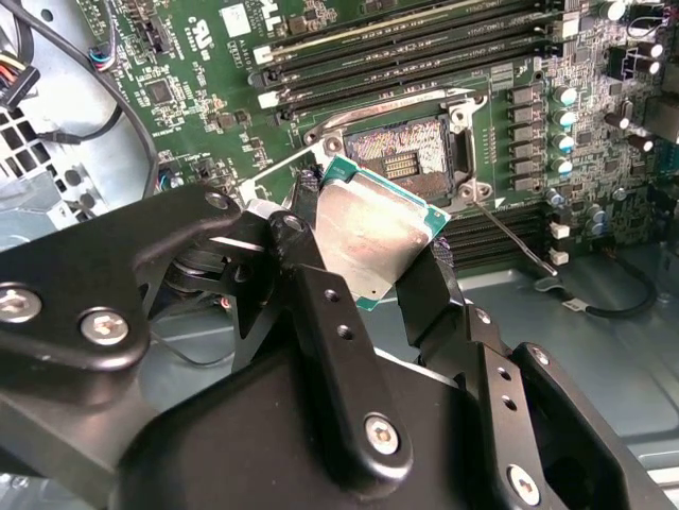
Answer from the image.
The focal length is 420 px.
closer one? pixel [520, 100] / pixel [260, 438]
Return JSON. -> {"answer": "pixel [260, 438]"}
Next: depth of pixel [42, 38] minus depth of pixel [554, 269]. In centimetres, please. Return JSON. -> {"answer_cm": -5.5}
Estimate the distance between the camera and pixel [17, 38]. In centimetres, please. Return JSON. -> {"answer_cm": 19.6}
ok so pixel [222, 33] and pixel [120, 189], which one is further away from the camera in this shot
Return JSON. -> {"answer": "pixel [120, 189]"}
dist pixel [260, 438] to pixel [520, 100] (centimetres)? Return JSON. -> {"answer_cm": 22.2}
